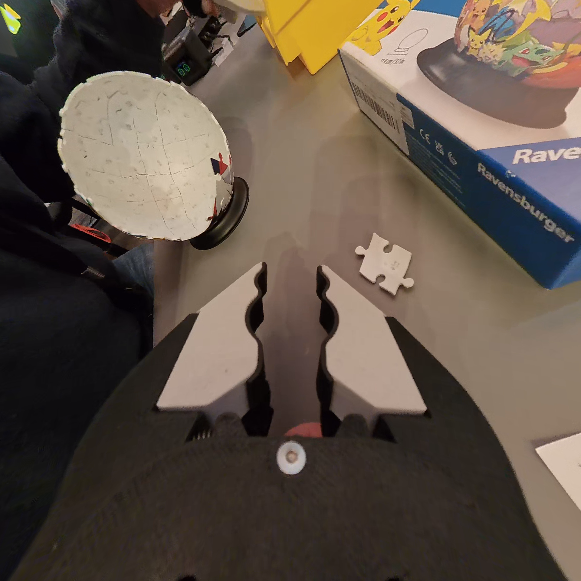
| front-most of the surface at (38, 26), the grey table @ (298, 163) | The grey table @ (298, 163). |
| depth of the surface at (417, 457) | 5.0 centimeters. |
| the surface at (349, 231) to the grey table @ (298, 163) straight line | 9.9 centimeters. |
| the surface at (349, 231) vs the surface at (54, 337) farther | The surface at (54, 337). |
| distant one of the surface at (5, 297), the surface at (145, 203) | The surface at (145, 203). |
